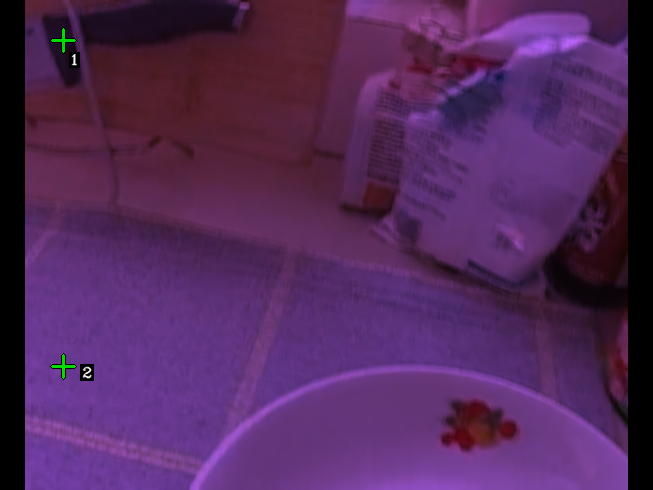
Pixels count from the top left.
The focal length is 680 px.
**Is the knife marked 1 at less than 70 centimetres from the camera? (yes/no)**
Yes

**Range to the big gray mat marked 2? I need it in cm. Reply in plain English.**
I'd estimate 30.7 centimetres.

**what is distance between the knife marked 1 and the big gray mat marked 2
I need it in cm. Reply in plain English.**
About 19.9 centimetres apart.

